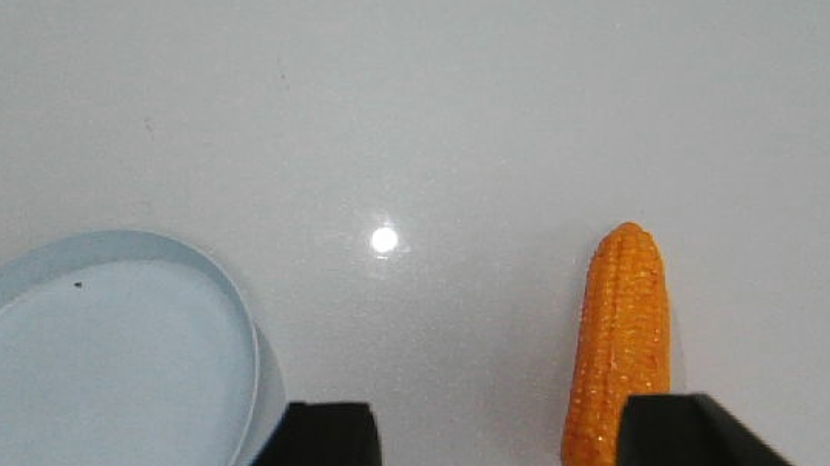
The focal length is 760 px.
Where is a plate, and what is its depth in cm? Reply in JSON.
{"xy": [110, 406], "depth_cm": 38.1}
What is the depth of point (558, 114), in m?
0.445
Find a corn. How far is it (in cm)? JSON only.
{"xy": [616, 360], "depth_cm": 33.2}
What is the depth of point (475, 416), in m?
0.368
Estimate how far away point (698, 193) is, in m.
0.416
